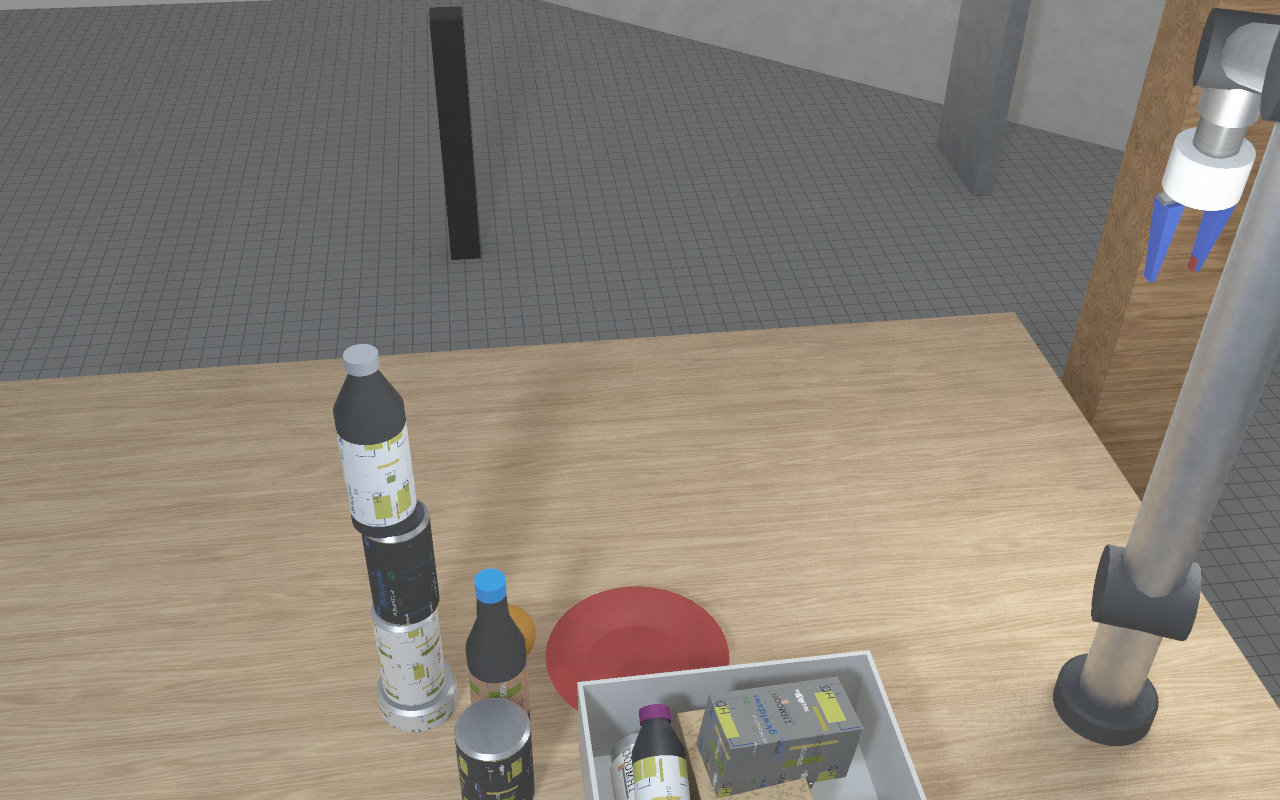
Need the closer of the bottle at (x=374, y=447) and the can at (x=410, y=659) to the camera. Reply in plain English.
Looking at the bottle at (x=374, y=447) and the can at (x=410, y=659), what sits nearer the lens is the bottle.
Find the distance between the bottle at (x=374, y=447) and the can at (x=410, y=659). Use metres. Reply in plain English.
The Euclidean distance from the bottle at (x=374, y=447) to the can at (x=410, y=659) measures 0.28m.
How far is the point at (x=1240, y=473) beyond the point at (x=1129, y=637) as seen from the camera (metres)? Reply in plain English.
The depth offset of the point at (x=1240, y=473) relative to the point at (x=1129, y=637) is 1.61m.
Estimate depth: the point at (x=96, y=570). Use metres. Reply in plain English.
Seen from the camera, the point at (x=96, y=570) lies at a depth of 1.52m.
Compute the depth of the point at (x=643, y=779) in camera coordinates. Use metres. Reply in plain English.
The point at (x=643, y=779) has a depth from the camera of 1.15m.
Tell me the distance from the viewpoint to the box at (x=778, y=735). Use metres. Reply in plain English.
Seen from the camera, the box at (x=778, y=735) lies at a depth of 1.15m.
